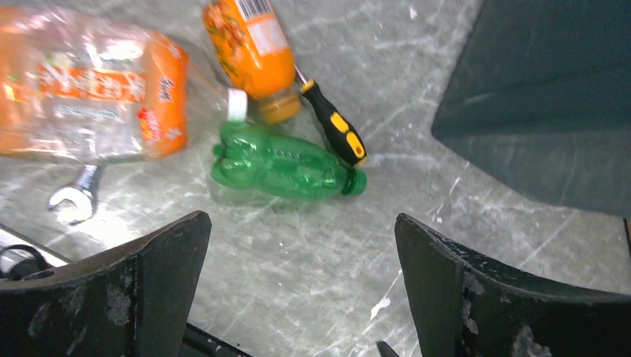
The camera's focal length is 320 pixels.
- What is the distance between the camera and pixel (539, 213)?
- 47.1 centimeters
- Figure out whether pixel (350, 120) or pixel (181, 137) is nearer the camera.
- Pixel (181, 137)
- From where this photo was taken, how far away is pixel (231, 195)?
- 33.2 centimeters
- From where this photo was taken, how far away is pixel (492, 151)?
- 34.8 centimeters
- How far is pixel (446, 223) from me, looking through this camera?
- 41.9 centimeters
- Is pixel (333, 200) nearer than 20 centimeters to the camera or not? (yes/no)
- No
